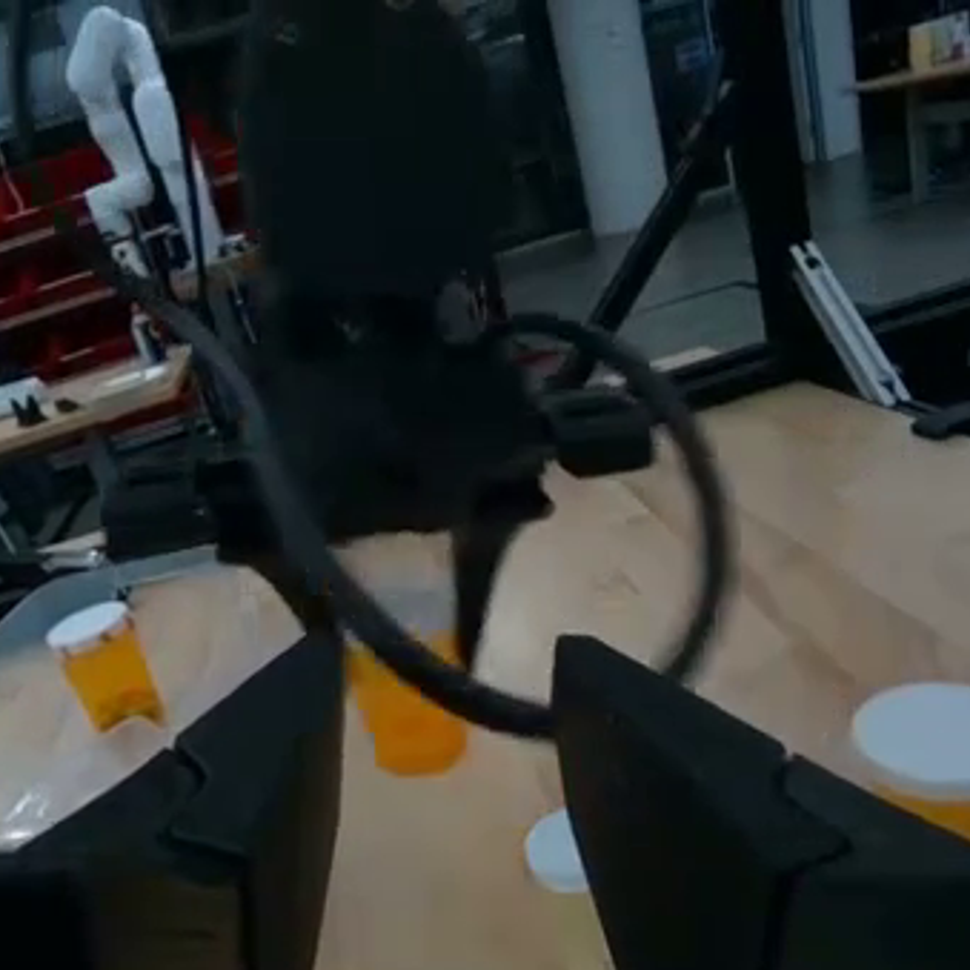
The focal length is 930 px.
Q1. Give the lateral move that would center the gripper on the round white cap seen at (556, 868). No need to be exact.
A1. Roughly 4 cm right.

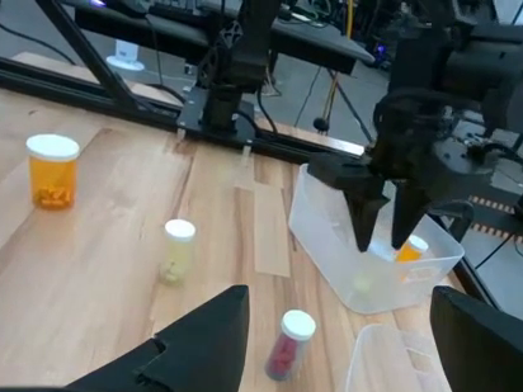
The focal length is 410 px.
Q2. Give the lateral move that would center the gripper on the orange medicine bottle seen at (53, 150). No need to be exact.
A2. Roughly 26 cm left.

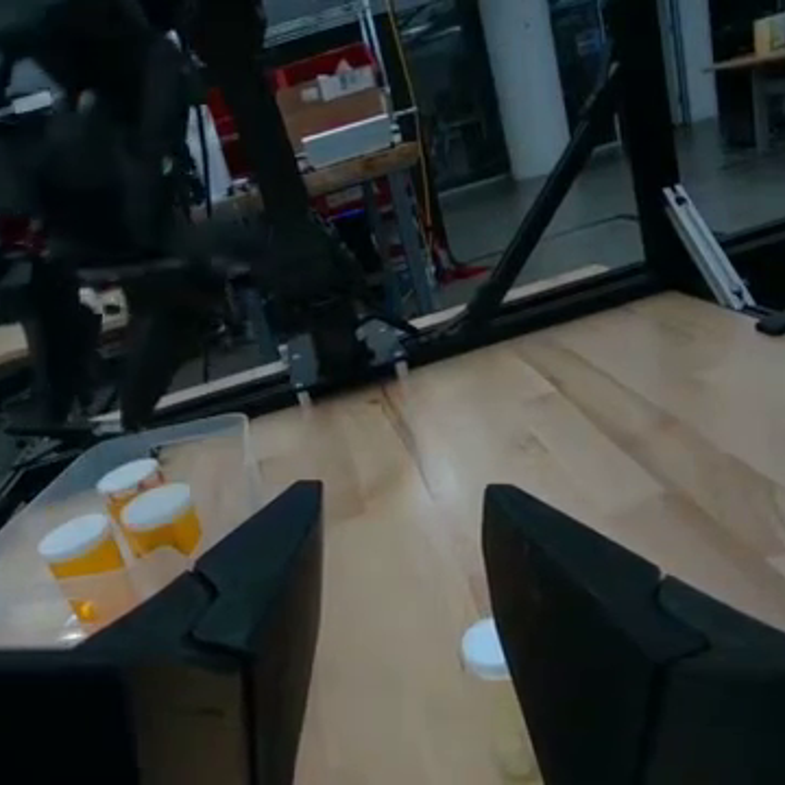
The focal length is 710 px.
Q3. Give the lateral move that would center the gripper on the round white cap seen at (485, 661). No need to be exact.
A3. Roughly 5 cm right.

